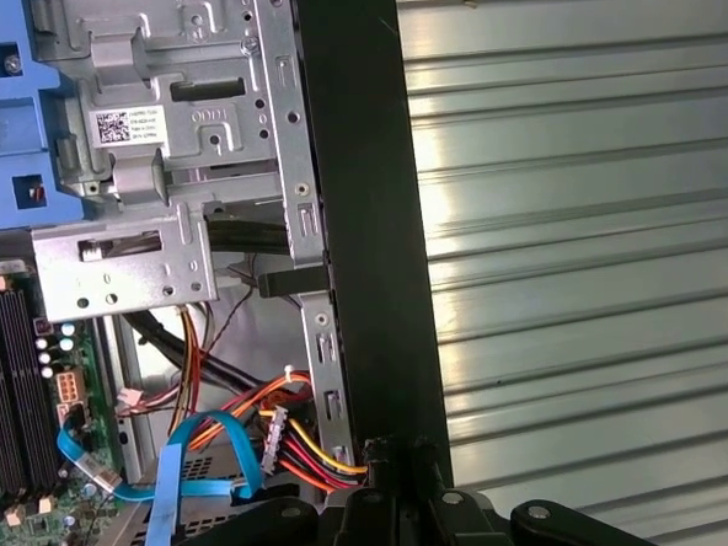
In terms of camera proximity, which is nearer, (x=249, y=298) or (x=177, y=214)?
(x=177, y=214)

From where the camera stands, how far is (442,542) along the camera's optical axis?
0.324 feet

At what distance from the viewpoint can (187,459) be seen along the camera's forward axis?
0.32 meters

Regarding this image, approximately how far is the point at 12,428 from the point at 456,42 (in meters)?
0.40

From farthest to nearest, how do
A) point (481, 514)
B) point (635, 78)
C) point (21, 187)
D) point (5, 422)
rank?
point (635, 78) → point (5, 422) → point (21, 187) → point (481, 514)

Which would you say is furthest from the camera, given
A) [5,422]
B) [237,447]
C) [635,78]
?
[635,78]

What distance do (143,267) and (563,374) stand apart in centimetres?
32.4

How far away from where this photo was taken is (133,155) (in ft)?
0.57

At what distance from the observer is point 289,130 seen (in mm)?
175

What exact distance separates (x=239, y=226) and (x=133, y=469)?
0.23m

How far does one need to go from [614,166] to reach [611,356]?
0.15 metres

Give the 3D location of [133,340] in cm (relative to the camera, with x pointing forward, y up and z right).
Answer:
(33.1, -4.6, -15.7)

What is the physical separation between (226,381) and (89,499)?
141mm

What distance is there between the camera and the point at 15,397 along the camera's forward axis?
1.011ft

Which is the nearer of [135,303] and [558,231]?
[135,303]

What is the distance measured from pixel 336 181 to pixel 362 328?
5.4 centimetres

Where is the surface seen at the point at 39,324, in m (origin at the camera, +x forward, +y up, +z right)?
(0.305, -0.032, -0.204)

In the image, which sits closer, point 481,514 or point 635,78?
point 481,514

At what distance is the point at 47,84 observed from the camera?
161mm

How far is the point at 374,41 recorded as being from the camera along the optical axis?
171mm

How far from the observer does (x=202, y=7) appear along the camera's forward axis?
17.4cm

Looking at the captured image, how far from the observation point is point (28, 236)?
7.31 inches

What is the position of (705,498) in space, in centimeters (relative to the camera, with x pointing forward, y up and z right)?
(40.4, -19.2, 29.0)
